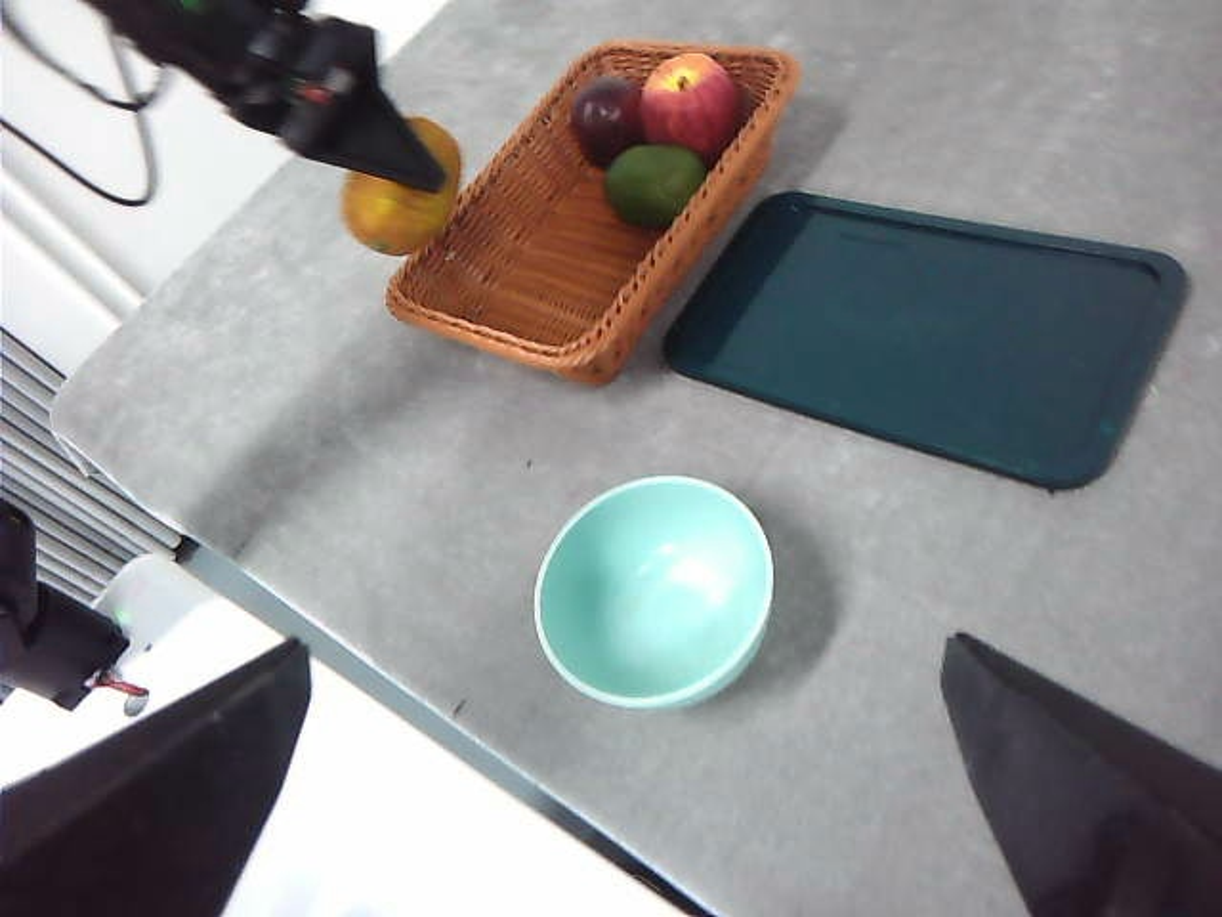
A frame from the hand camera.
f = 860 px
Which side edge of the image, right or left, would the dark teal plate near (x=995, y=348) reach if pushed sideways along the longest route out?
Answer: Left.
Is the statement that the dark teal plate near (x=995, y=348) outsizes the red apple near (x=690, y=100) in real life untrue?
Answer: No.
